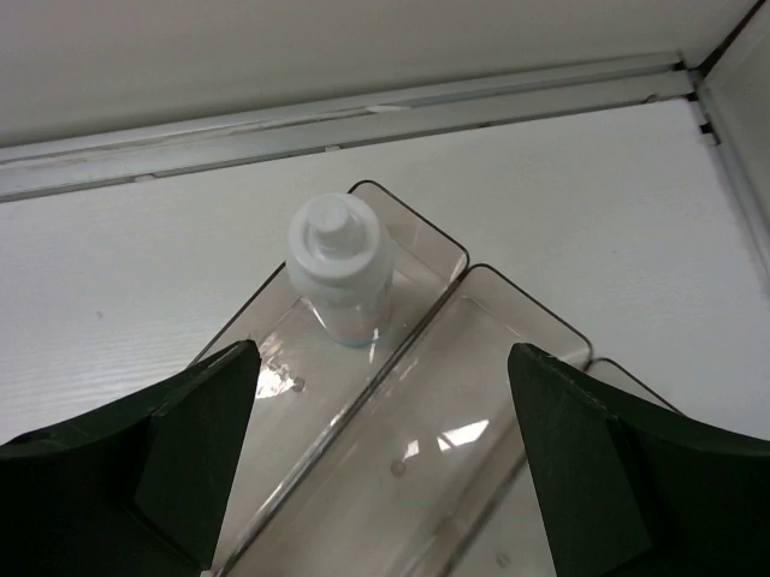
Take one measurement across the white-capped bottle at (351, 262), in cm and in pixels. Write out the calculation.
True size ≈ 4.0 cm
Edge pixels: (305, 297), (389, 235)
Apparent size = √((389 - 305)² + (297 - 235)²) = 104 px
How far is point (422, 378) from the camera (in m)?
0.293
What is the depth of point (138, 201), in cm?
32.3
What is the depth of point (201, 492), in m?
0.107
